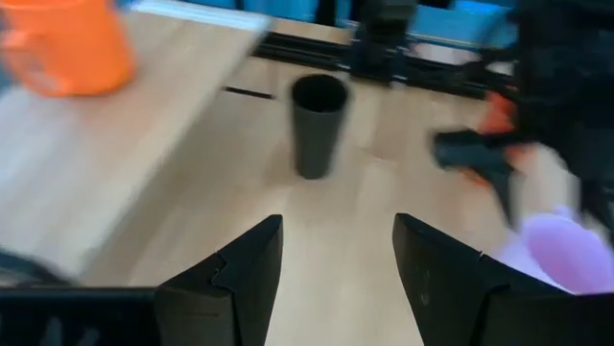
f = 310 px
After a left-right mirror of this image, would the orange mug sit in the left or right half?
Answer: right
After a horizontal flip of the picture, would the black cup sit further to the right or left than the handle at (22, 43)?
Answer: left
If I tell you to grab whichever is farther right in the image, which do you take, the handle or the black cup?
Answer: the black cup
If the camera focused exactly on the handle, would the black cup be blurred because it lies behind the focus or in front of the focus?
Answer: behind the focus
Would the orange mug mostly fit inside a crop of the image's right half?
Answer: no
